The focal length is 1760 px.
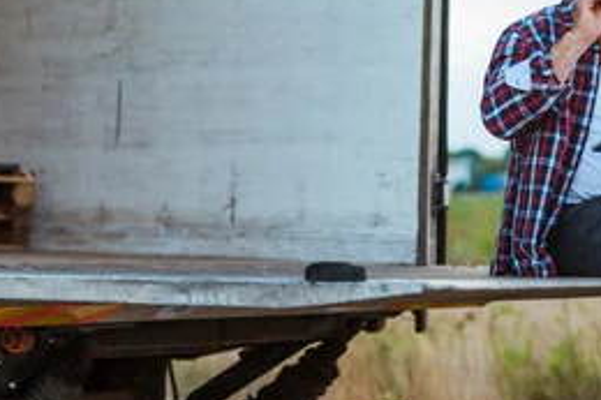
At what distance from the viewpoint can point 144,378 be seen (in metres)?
6.00

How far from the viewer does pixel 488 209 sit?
2314cm

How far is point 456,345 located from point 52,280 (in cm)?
664

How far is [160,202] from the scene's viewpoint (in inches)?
273

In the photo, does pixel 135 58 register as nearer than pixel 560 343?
Yes

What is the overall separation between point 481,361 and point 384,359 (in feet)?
2.31

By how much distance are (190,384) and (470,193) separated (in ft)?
50.1

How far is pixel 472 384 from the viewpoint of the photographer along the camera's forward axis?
9.70 metres

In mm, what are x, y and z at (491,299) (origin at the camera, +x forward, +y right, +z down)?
(4649, 504, 263)

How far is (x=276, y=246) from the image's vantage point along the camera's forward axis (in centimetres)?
645

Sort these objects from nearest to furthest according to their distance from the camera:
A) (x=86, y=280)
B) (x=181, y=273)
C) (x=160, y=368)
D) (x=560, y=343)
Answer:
(x=86, y=280), (x=181, y=273), (x=160, y=368), (x=560, y=343)

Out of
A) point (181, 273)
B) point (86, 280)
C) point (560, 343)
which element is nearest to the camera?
point (86, 280)

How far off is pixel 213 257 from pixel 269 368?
2.01 feet

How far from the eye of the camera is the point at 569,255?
5.22 metres

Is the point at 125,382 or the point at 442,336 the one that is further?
the point at 442,336

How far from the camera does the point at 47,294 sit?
4.16 meters

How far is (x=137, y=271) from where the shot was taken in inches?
205

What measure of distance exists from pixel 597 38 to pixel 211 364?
20.1ft

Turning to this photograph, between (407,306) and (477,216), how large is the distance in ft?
58.8

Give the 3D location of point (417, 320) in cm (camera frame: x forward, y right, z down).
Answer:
(616, 41, 42)

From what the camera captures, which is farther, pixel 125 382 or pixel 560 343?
pixel 560 343

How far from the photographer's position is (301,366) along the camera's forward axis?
621cm

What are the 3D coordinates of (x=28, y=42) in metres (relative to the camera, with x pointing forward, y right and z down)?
(7.44, -1.15, -0.67)
